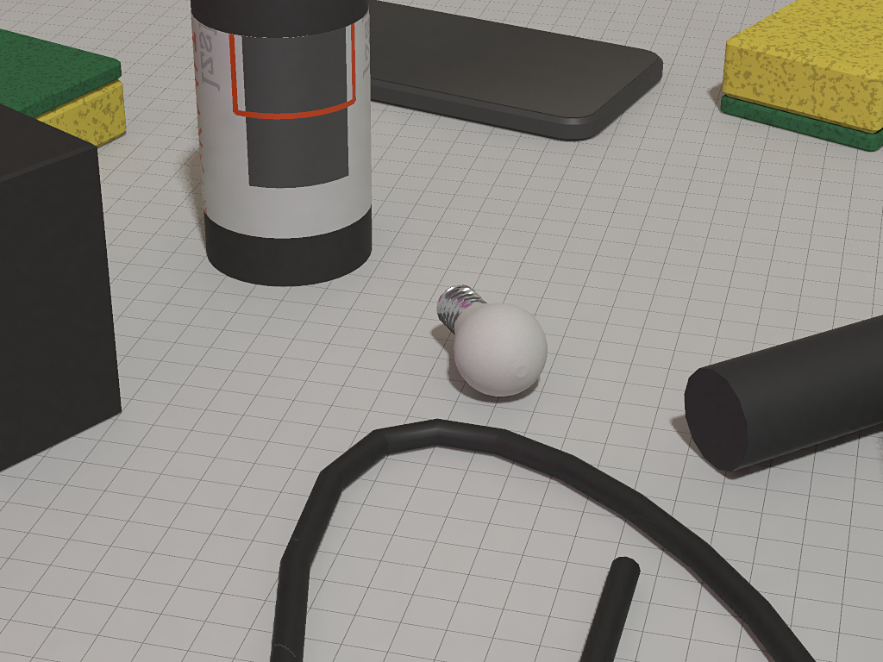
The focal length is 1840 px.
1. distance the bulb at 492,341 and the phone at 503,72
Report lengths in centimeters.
around 20.6 cm
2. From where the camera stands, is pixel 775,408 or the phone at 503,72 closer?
pixel 775,408
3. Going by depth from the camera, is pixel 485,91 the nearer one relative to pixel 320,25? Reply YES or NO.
NO
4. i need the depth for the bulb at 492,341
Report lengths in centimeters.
around 44.5 cm
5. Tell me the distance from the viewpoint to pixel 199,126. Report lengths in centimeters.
around 50.4 cm
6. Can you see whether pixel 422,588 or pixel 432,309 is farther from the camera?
pixel 432,309
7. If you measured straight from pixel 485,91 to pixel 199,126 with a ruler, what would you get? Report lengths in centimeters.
around 13.9 cm
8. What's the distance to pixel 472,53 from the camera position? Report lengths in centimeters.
around 64.6 cm
